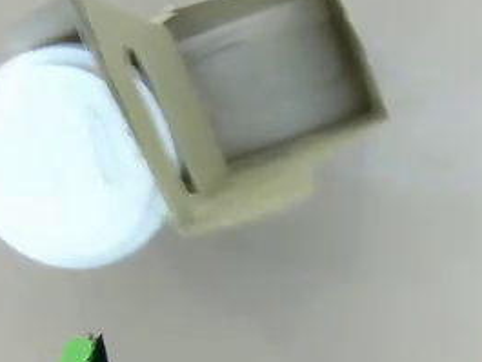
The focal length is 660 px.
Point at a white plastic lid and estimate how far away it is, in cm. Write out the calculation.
Location: (57, 175)
Edge pixels: (1, 66), (100, 264)
Apparent size = √((100 − 1)² + (264 − 66)²) = 221 px
Physical size ≈ 8.8 cm
Depth = focal length × physical size / apparent size = 660 × 8.8 / 221 = 26.3 cm
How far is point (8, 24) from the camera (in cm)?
42.6
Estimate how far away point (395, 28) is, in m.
0.41
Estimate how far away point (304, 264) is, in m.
0.43
